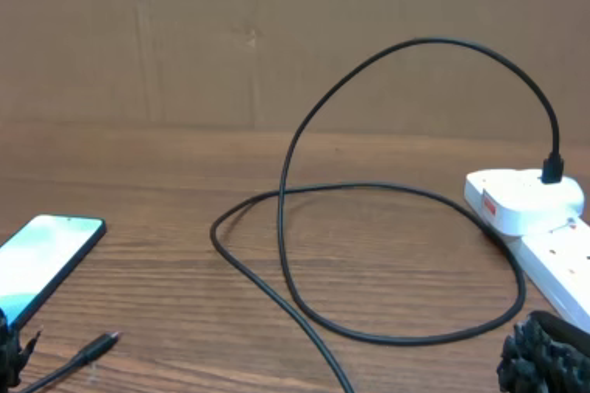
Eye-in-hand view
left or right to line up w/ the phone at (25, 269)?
left
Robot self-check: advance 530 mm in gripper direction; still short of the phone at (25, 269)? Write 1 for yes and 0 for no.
0
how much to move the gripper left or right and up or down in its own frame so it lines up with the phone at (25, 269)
201 mm to the left and 182 mm down
